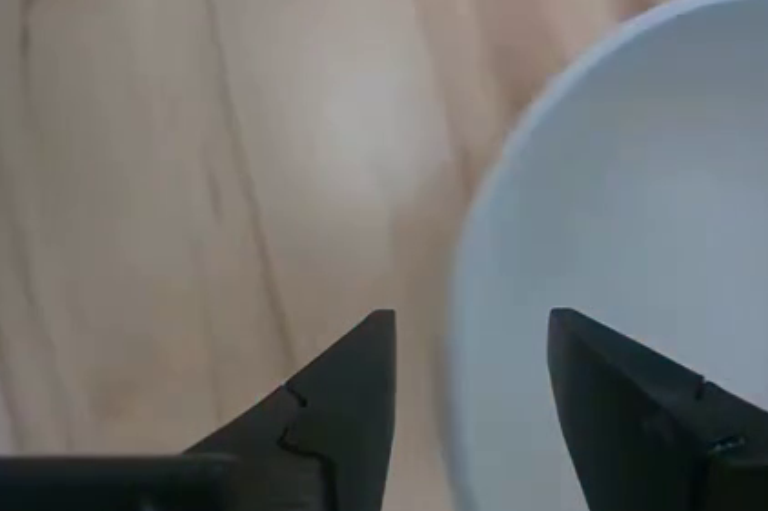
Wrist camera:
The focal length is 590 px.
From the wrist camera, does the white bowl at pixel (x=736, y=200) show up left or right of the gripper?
right
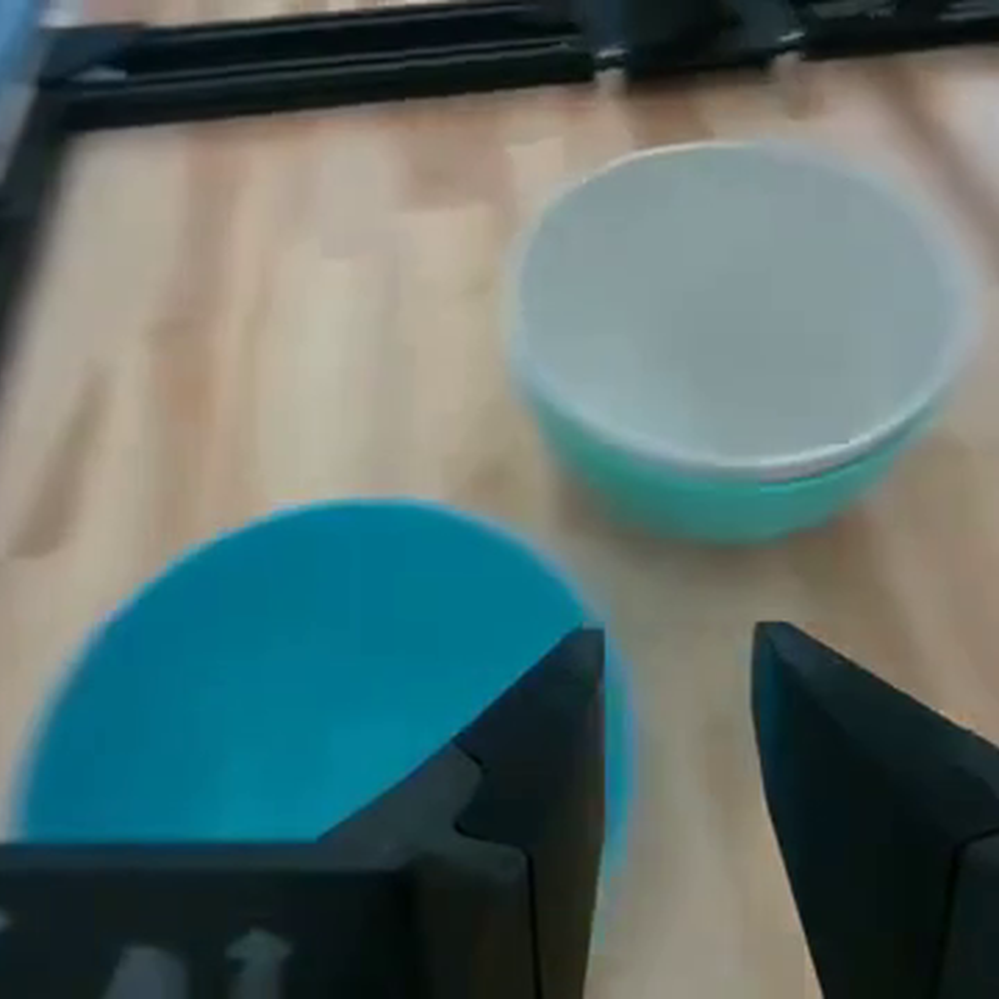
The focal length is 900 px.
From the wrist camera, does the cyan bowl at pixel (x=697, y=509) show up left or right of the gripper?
right
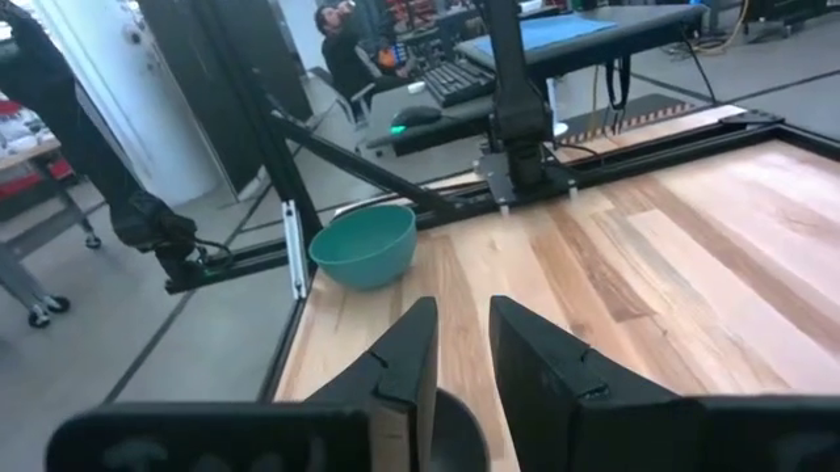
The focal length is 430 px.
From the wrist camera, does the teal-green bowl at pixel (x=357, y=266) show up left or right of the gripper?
left
